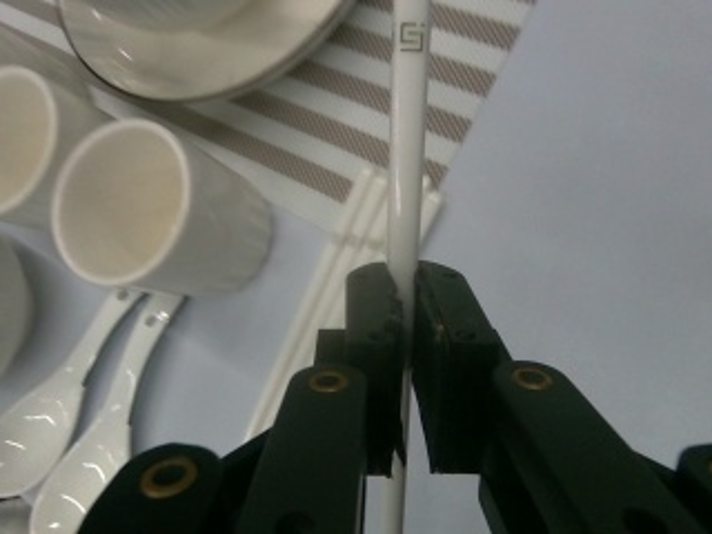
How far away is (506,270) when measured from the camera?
199 millimetres

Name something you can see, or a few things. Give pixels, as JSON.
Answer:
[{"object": "single white chopstick", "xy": [408, 167]}]

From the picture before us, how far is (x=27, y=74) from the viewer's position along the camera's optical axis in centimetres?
19.6

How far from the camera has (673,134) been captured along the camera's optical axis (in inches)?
7.38

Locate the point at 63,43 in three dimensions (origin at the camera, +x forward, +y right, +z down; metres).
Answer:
(0.287, -0.175, -0.134)

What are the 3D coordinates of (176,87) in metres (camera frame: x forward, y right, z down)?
(0.236, -0.088, -0.088)

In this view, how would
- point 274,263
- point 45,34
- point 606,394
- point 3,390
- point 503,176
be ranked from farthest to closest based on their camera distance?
point 45,34 > point 3,390 > point 274,263 > point 503,176 > point 606,394

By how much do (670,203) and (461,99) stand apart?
0.094 meters

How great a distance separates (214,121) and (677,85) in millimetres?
208

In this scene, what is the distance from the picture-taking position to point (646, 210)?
0.613 ft

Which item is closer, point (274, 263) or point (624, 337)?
point (624, 337)

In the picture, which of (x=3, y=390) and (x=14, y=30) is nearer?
(x=3, y=390)

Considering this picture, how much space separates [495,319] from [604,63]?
0.115m

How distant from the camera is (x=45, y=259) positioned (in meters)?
0.271

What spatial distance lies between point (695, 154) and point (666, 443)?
11.0 cm

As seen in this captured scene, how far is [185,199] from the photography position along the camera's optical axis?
165mm

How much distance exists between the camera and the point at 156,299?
0.775ft

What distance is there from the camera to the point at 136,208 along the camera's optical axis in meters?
0.212
